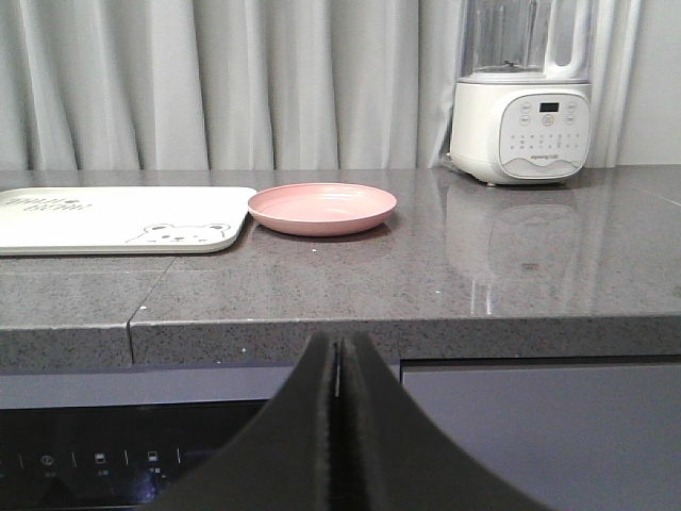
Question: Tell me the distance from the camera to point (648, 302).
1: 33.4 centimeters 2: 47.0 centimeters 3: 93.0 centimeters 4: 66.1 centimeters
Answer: 2: 47.0 centimeters

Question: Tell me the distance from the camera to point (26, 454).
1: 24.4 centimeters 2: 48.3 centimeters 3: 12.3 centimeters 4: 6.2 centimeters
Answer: 2: 48.3 centimeters

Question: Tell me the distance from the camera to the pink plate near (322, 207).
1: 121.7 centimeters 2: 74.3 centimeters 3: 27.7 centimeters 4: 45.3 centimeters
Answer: 2: 74.3 centimeters

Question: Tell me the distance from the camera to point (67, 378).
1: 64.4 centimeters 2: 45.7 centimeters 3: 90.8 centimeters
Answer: 2: 45.7 centimeters

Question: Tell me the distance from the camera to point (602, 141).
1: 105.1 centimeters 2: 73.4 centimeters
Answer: 1: 105.1 centimeters

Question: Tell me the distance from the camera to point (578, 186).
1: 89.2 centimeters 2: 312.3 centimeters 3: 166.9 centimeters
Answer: 1: 89.2 centimeters

